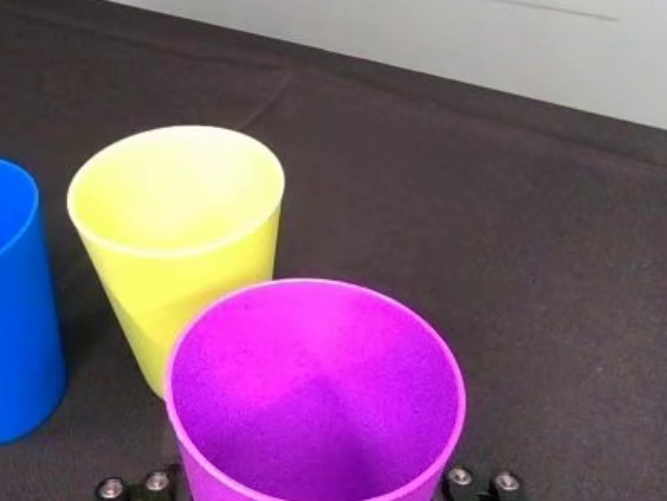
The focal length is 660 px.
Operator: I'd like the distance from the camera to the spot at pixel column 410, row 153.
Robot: 14 in.
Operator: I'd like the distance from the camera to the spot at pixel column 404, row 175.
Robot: 13 in.
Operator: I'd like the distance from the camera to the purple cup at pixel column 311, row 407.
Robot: 7 in.
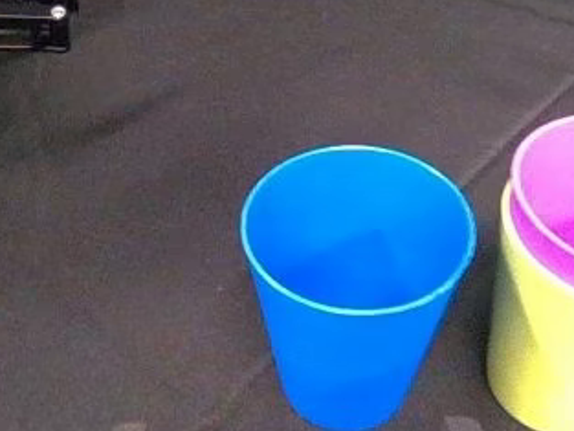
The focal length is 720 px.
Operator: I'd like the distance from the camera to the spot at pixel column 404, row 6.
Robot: 17 in.
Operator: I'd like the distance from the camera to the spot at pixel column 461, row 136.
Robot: 14 in.
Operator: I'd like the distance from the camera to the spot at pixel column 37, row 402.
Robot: 10 in.
